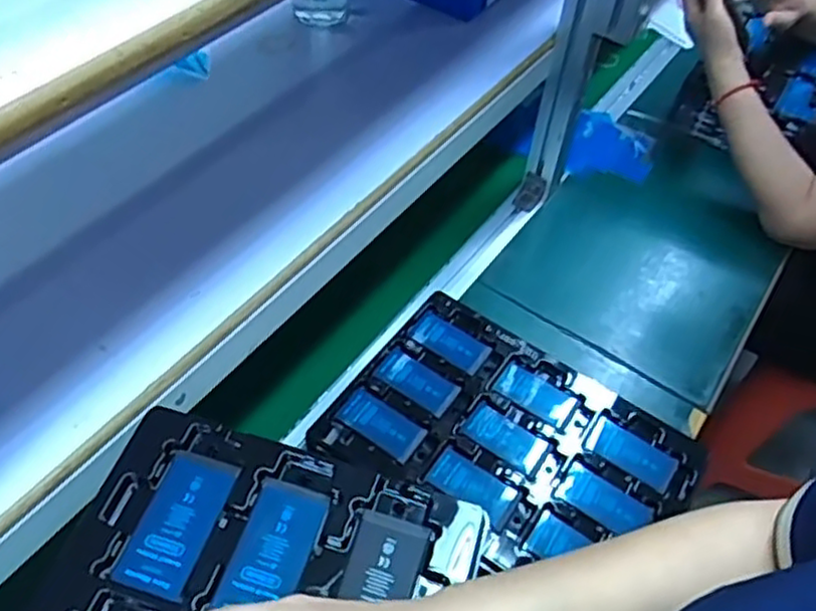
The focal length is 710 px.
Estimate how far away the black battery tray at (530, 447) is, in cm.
70.2
